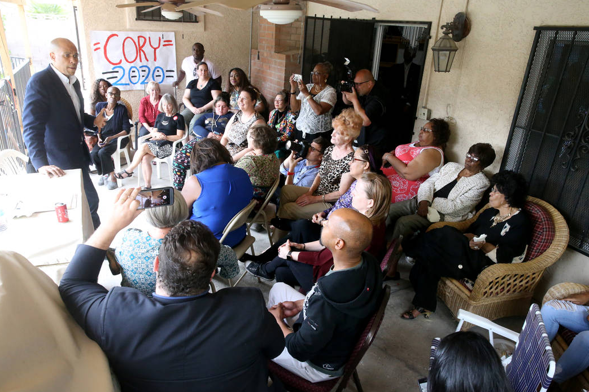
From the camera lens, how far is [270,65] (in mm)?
6075

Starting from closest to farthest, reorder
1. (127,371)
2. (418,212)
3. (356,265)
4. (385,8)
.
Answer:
1. (127,371)
2. (356,265)
3. (418,212)
4. (385,8)

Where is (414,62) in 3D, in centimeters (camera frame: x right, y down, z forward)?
(130, -145, 421)

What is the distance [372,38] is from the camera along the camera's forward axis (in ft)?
14.8

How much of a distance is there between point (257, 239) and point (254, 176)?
788 millimetres

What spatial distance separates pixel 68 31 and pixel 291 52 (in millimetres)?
12308

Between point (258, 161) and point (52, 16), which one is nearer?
point (258, 161)

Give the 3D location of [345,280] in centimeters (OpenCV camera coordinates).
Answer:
(20, 33, 149)

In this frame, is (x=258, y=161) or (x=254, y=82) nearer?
(x=258, y=161)

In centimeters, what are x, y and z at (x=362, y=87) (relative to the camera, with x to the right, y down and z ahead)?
(70, -112, 400)

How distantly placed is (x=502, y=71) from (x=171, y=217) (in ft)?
9.28

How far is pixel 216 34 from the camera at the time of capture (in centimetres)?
650

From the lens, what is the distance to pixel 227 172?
250 centimetres

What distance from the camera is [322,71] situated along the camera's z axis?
4.30 metres

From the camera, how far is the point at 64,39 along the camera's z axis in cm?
274

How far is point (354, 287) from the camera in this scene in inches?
59.1

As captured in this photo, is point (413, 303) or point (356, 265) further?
point (413, 303)

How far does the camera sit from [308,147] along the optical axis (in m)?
3.94

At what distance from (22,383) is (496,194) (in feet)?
8.87

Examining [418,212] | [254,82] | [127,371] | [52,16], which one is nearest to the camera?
[127,371]

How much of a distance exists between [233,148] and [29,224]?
2.24m

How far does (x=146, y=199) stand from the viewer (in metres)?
1.65

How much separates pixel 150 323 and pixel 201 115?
4216 millimetres
